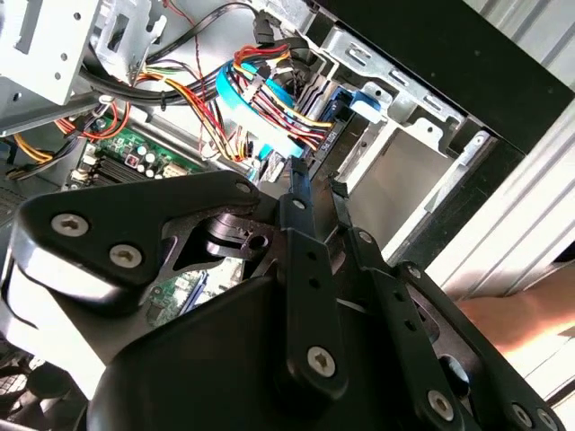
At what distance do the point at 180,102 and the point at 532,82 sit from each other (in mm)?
233

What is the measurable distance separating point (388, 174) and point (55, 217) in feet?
0.92

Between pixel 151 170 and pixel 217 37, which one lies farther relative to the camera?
pixel 151 170

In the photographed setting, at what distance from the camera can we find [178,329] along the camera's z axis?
0.07 meters

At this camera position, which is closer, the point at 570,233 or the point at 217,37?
the point at 217,37

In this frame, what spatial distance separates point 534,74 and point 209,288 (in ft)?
1.14

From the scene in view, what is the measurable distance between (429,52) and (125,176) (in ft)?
0.94

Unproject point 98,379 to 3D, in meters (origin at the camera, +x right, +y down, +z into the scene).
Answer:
(-0.034, 0.030, 0.063)

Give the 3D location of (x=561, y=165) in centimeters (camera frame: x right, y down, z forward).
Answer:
(29.2, -5.1, 37.3)

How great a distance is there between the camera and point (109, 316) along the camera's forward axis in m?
0.07

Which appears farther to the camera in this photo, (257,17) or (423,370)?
(257,17)

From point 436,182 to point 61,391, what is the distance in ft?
1.18

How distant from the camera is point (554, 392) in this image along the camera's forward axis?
0.50 m

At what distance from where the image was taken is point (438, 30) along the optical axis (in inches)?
6.30

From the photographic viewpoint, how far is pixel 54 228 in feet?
0.22

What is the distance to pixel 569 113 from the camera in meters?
0.35

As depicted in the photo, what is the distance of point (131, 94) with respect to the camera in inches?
10.22

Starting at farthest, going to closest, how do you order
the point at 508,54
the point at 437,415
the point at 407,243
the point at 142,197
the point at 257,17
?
the point at 257,17 → the point at 407,243 → the point at 508,54 → the point at 142,197 → the point at 437,415

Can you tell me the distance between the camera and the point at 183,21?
12.00 inches

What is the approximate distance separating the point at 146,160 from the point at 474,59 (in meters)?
0.28

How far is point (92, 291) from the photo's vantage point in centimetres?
6.5

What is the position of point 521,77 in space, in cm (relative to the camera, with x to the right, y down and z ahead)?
(11.3, -6.6, 16.9)

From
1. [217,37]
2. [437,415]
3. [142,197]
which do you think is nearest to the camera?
[437,415]
